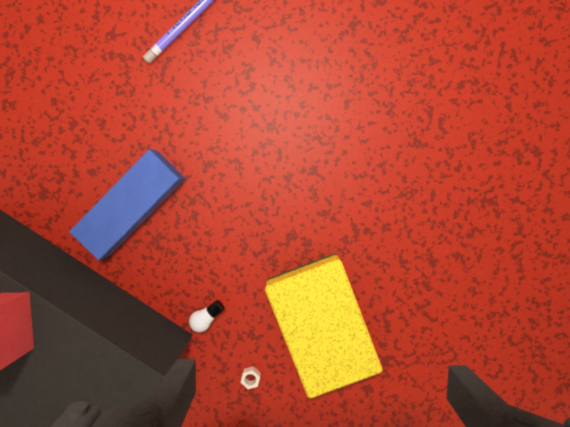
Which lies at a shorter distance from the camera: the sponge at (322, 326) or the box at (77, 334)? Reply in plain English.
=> Looks like the box.
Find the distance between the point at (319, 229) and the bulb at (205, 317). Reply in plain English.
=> roughly 12.8 centimetres
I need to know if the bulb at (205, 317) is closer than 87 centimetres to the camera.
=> Yes.
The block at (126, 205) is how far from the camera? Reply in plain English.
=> Roughly 34.3 centimetres.
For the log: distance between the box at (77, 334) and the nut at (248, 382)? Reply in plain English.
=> The distance is about 15.9 centimetres.
